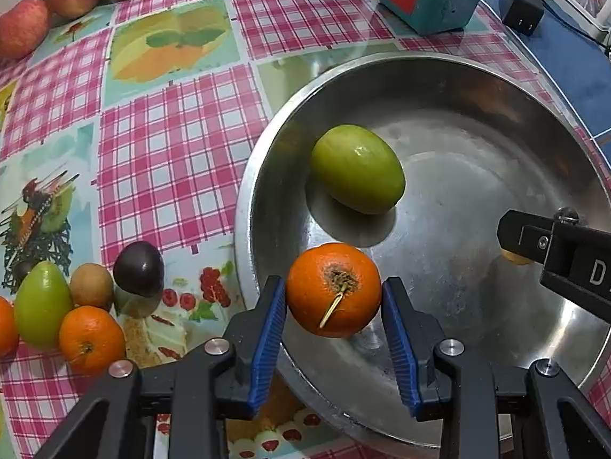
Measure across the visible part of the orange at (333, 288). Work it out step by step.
True size ~ 3.5 cm
Edge pixels: (333, 242), (333, 337)
Size in pixels = 337 - 242 = 95 px
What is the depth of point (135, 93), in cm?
20.9
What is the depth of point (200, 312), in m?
0.154
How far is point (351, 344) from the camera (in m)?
0.152
